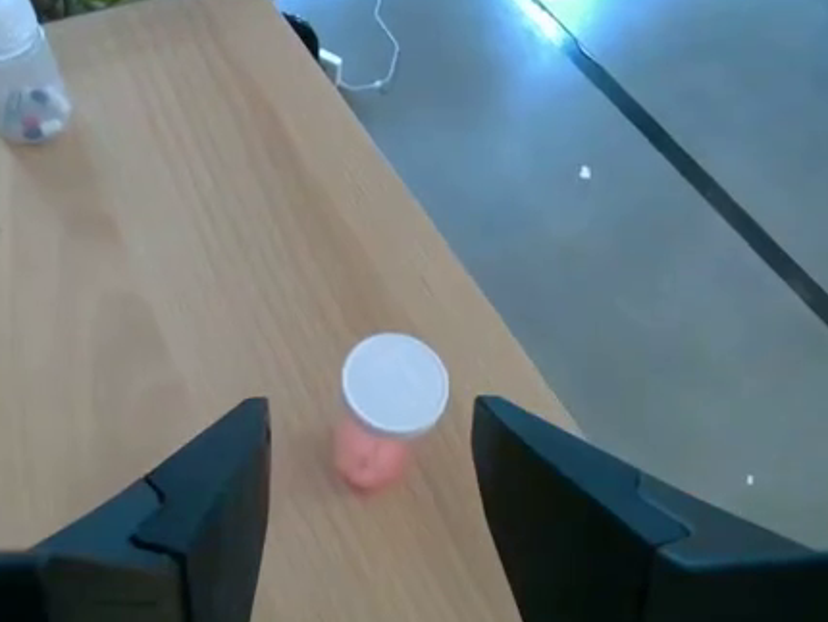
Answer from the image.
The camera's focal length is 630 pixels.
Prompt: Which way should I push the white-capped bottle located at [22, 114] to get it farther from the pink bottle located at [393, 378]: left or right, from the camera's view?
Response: left

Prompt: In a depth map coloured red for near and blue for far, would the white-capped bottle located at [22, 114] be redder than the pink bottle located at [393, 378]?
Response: no

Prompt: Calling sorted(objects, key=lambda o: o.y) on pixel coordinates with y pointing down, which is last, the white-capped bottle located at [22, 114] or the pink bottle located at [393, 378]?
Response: the pink bottle

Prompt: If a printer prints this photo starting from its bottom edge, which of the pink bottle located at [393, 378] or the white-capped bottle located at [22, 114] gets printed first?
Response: the pink bottle

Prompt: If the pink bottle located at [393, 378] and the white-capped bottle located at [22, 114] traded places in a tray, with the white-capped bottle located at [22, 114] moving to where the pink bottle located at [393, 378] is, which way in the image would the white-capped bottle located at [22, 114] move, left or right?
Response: right

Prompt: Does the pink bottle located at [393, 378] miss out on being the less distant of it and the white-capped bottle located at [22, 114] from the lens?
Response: no

